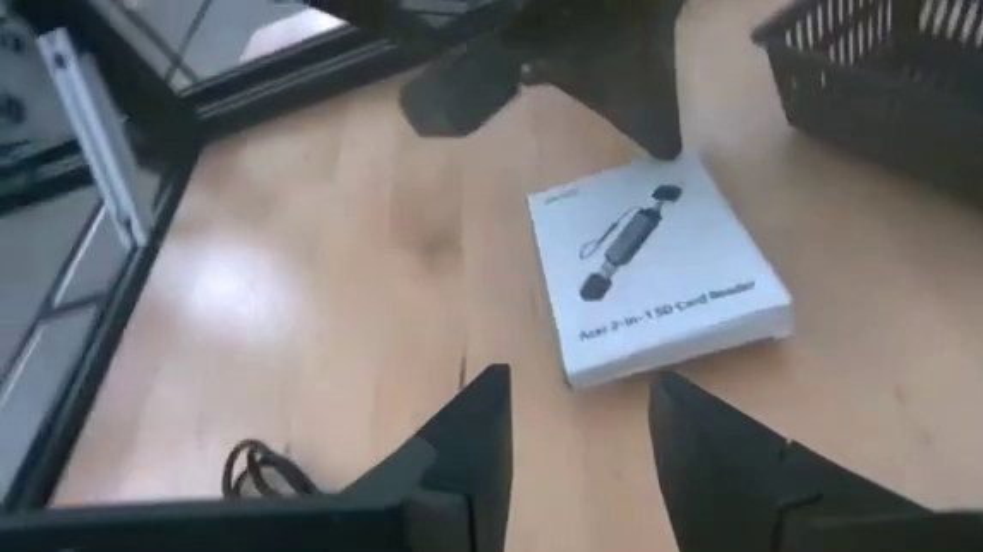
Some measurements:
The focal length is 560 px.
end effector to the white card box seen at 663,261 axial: 0.128 m.
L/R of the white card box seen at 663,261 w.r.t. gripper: Right.
